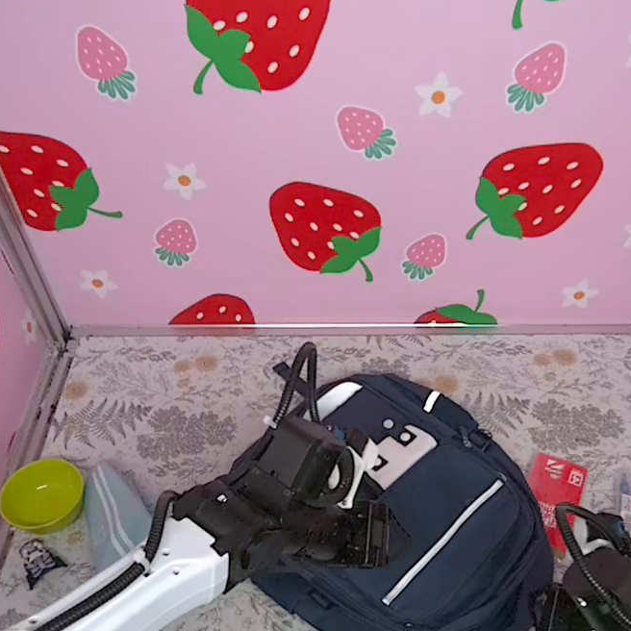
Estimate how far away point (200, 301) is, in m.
1.24
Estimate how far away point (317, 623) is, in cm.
87.8
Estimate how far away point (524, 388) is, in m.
1.17
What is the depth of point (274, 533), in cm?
59.2
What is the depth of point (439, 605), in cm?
84.7
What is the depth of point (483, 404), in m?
1.14
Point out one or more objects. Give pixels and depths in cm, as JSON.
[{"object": "green lid clear jar", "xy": [59, 492], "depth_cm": 99.5}]
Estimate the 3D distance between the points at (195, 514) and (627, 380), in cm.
85.3
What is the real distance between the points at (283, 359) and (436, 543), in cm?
46.3
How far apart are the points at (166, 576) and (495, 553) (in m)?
0.49
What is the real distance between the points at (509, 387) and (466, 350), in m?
0.11
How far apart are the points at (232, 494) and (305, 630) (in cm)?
37.1
